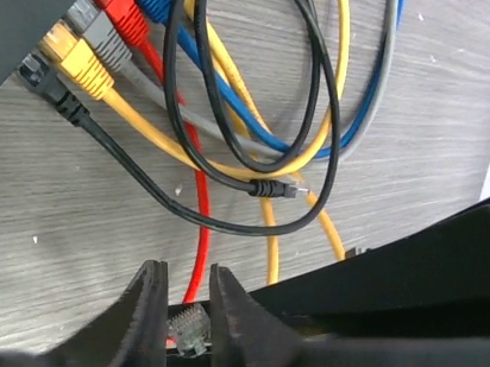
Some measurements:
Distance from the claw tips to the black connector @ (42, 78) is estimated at 0.089 m.
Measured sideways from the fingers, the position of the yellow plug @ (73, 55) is 0.042 m to the left.
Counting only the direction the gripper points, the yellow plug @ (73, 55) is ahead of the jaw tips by 0.076 m.
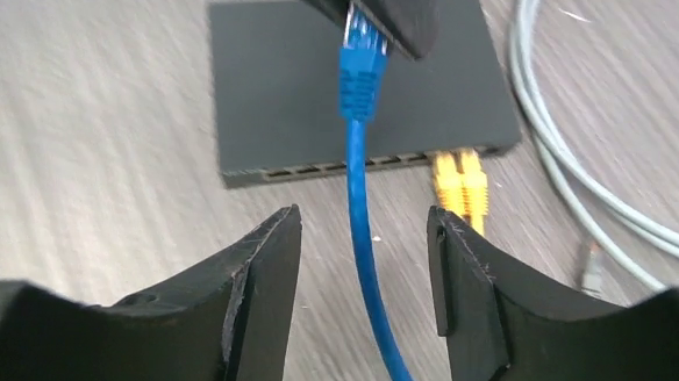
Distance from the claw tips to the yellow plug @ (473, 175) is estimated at 0.109 m.
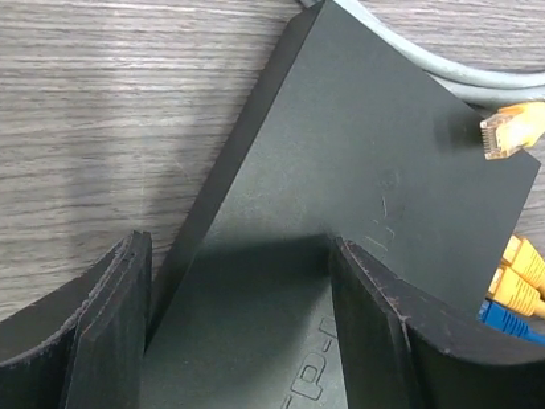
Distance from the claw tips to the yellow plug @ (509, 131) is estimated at 0.092 m.
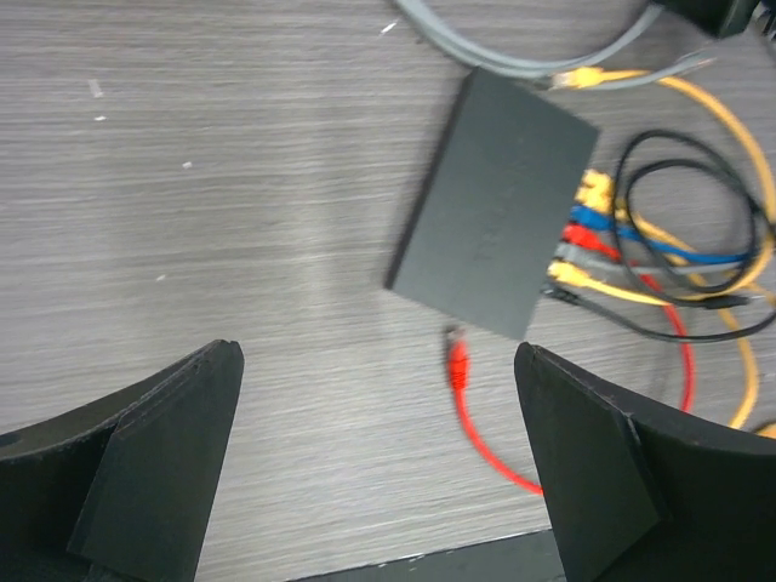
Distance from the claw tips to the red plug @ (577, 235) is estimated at 0.241 m.
